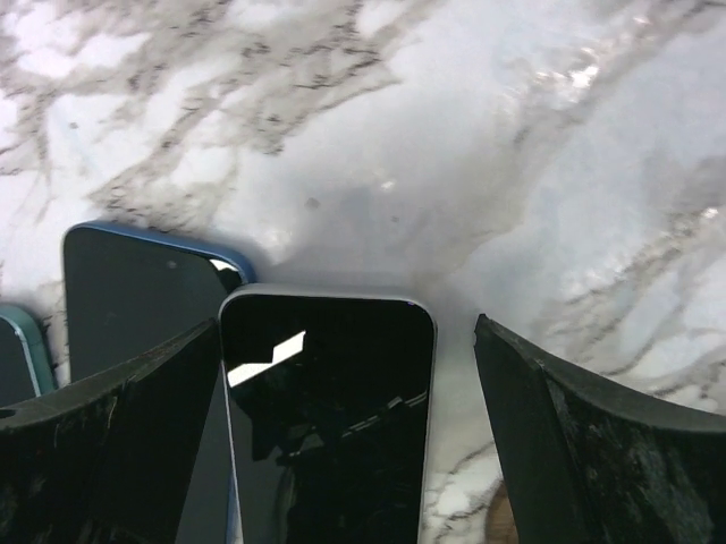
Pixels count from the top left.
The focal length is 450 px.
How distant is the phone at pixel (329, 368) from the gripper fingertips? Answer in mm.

13 mm

